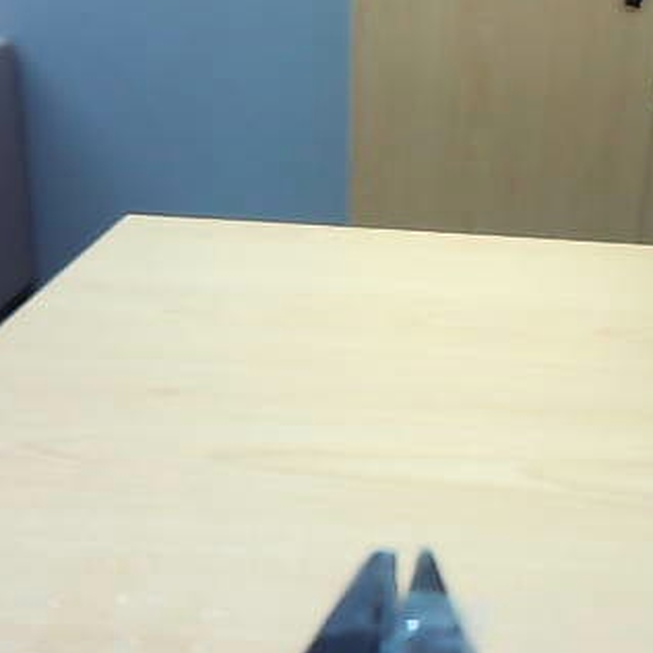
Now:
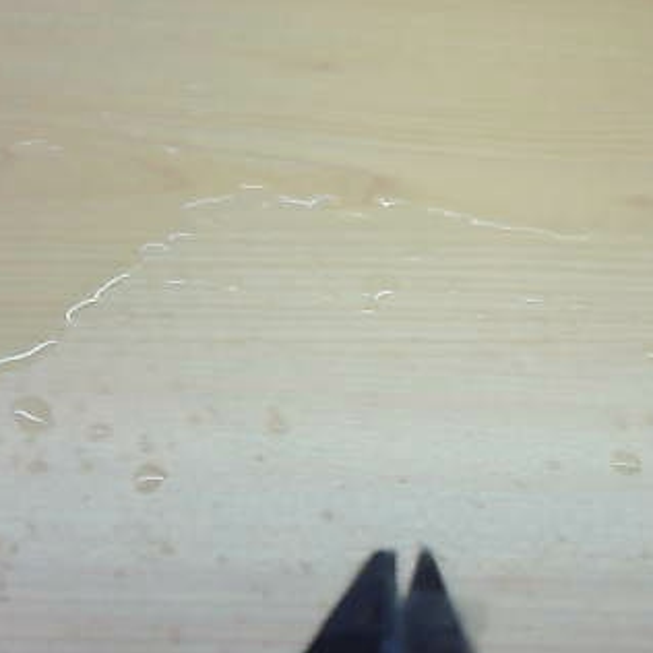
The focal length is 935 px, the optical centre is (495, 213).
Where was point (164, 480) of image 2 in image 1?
out of view
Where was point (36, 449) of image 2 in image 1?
out of view
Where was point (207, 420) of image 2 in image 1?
out of view
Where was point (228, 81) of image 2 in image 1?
[290, 610]
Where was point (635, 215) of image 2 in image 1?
out of view
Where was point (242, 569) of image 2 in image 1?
out of view
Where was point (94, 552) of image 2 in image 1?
out of view
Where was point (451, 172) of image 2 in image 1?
out of view
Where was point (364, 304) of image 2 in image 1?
out of view
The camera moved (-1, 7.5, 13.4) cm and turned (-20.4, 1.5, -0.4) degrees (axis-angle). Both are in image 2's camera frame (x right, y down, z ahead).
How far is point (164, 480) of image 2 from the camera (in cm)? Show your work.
Same point in image 1: out of view, so can't triangulate
Depth ~ 23.5 cm
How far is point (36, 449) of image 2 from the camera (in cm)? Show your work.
Same point in image 1: out of view, so can't triangulate
Depth ~ 23.9 cm
